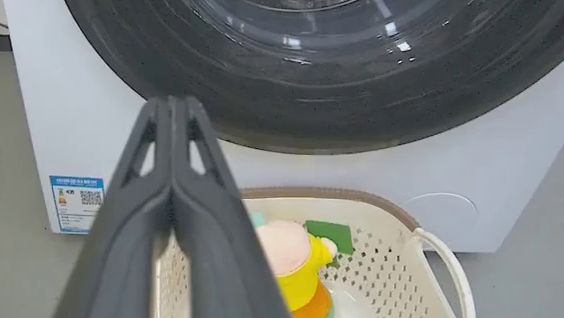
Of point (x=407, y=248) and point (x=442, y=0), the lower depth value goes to point (x=442, y=0).
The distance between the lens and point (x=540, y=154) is 633mm.
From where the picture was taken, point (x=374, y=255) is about 653mm away.
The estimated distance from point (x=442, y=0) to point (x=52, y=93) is 417mm.
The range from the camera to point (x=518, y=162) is 639mm.
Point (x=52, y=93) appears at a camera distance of 503mm.
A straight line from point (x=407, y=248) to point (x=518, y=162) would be 169mm long.
